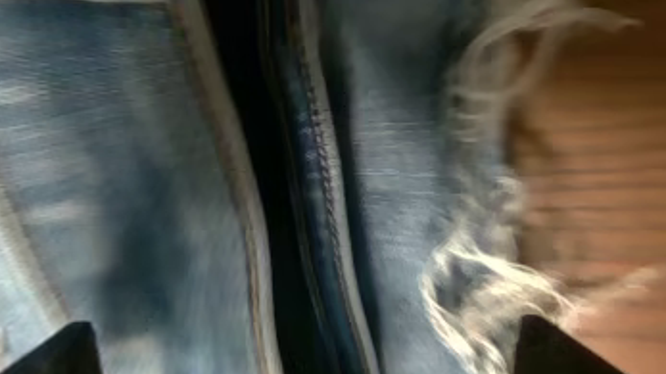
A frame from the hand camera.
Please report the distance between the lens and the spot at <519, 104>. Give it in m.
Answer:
0.144 m
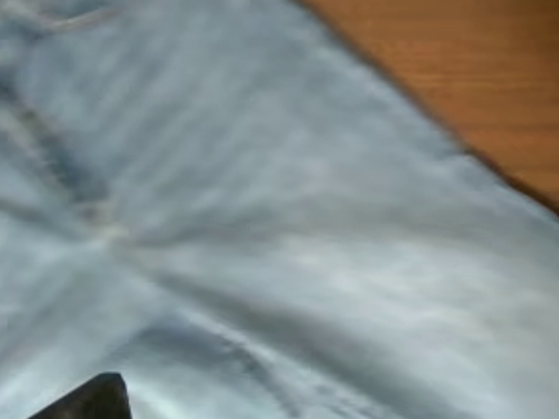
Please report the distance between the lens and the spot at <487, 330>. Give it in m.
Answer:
0.411 m
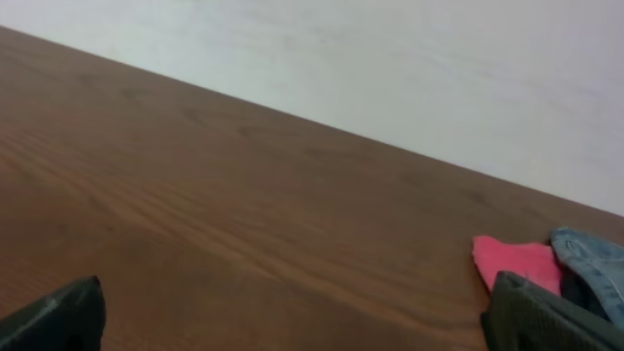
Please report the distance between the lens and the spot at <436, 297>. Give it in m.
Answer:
0.356 m
